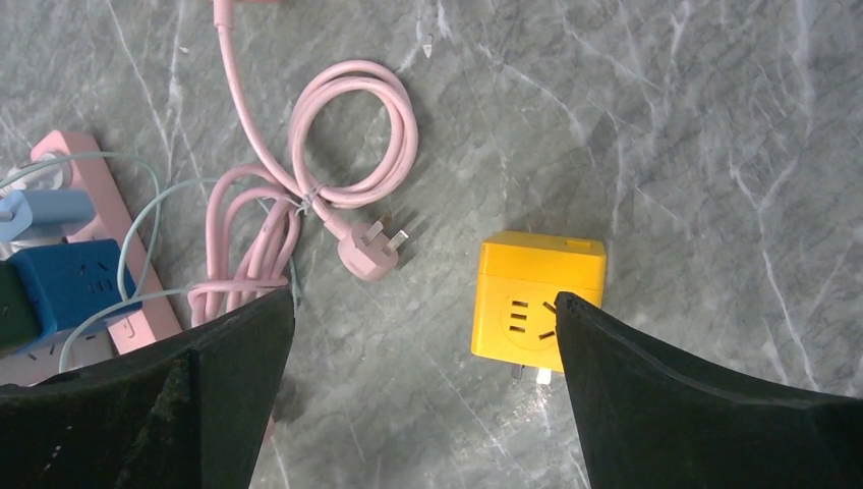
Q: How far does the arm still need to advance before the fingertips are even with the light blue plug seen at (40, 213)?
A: Around 12.9cm to go.
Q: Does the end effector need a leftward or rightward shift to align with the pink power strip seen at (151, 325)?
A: That's left.
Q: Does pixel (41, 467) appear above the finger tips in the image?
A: No.
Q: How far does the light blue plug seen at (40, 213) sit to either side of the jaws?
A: Estimate: 27.4cm left.
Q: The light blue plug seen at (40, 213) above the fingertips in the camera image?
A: Yes.
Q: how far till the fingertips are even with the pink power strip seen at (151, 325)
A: Estimated 8.8cm.
